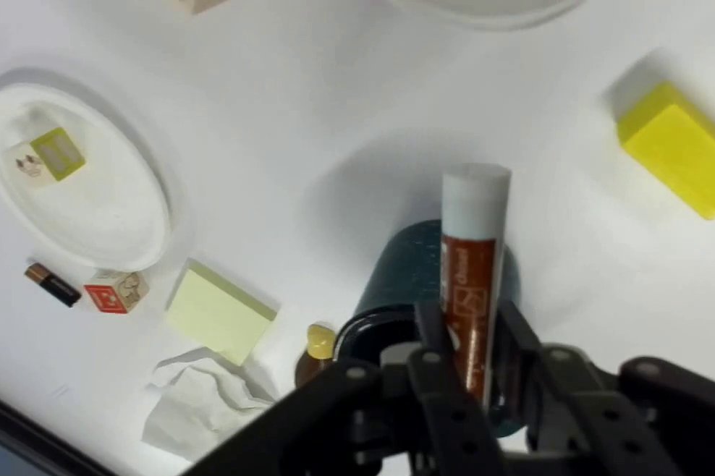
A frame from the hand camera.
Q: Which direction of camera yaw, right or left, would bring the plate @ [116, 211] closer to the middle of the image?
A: Left.
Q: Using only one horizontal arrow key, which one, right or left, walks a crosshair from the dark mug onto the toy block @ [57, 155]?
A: Left.
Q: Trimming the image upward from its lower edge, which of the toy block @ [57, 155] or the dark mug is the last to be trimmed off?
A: The toy block.
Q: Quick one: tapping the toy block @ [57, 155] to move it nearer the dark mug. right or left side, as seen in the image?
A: Left.
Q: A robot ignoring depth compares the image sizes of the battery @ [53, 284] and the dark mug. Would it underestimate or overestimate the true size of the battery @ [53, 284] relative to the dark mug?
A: Underestimate.
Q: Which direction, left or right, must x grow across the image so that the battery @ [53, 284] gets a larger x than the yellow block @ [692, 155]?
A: Left.
